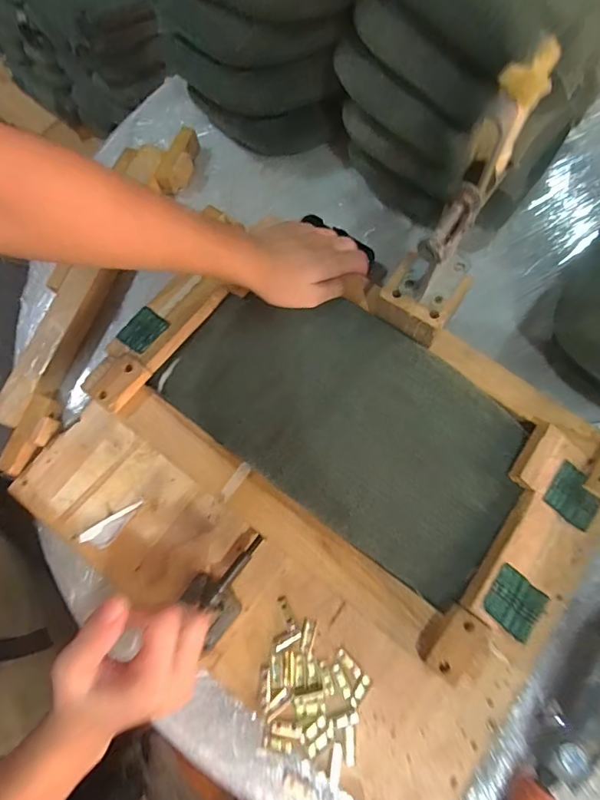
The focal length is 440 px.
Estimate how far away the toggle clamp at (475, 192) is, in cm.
34.9
